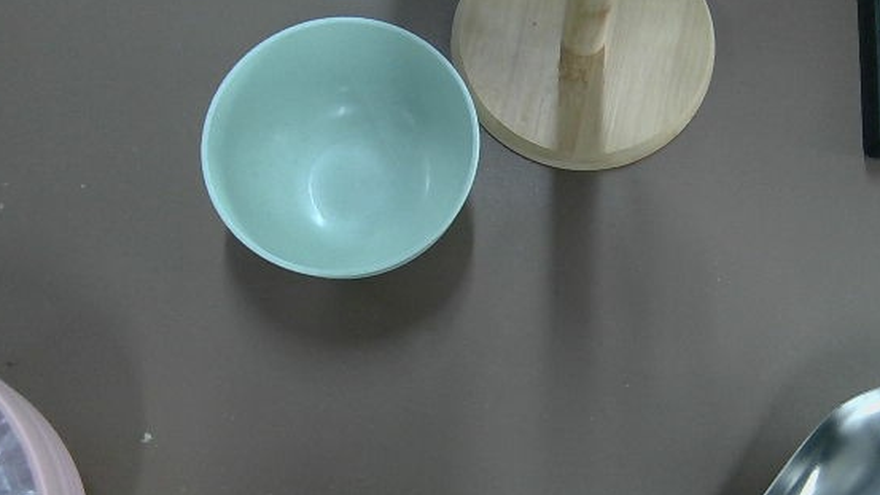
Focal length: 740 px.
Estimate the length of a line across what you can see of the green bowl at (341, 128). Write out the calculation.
Actual span ≈ 13.3 cm
Opposite edges: (202, 148), (478, 148)
Apparent span = 478 - 202 = 276 px
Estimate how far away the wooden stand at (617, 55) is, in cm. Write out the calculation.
Actual span ≈ 14.7 cm
Opposite edges: (454, 55), (713, 55)
Apparent span = 713 - 454 = 259 px
Distance from the camera = focal length * actual span / apparent span = 740 * 14.7 / 259 = 42.0 cm
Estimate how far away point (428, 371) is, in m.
0.39
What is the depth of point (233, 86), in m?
0.36
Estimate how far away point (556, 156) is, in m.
0.41
